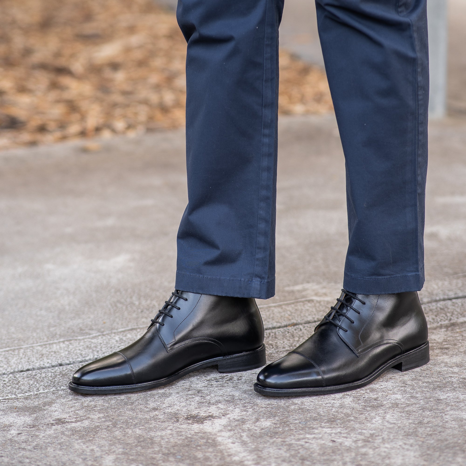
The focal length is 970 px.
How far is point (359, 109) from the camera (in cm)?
135.9
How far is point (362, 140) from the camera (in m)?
1.364
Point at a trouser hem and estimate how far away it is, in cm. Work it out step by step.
Location: (225, 286)
Edges: (175, 282), (274, 290)
Size in the image = sqrt((274 - 175)^2 + (290 - 282)^2) = 99 px
True size: about 14.6 cm
Distance = focal length * true size / size in the image = 970 * 14.6 / 99 = 143.1 cm
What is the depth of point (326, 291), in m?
1.783
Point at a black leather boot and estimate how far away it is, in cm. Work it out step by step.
Location: (181, 345)
Edges: (68, 385), (260, 317)
Size in the image = sqrt((260 - 68)^2 + (385 - 317)^2) = 204 px
True size: about 30.2 cm
Distance = focal length * true size / size in the image = 970 * 30.2 / 204 = 143.6 cm
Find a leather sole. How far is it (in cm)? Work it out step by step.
Location: (220, 364)
Edges: (72, 390), (263, 357)
Size in the image = sqrt((263 - 72)^2 + (390 - 357)^2) = 194 px
True size: about 29.4 cm
Distance = focal length * true size / size in the image = 970 * 29.4 / 194 = 147.0 cm
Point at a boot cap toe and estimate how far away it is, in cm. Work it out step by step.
Location: (290, 373)
Edges: (257, 375), (320, 372)
Size in the image = sqrt((320 - 257)^2 + (375 - 372)^2) = 63 px
True size: about 8.9 cm
Distance = focal length * true size / size in the image = 970 * 8.9 / 63 = 137.0 cm
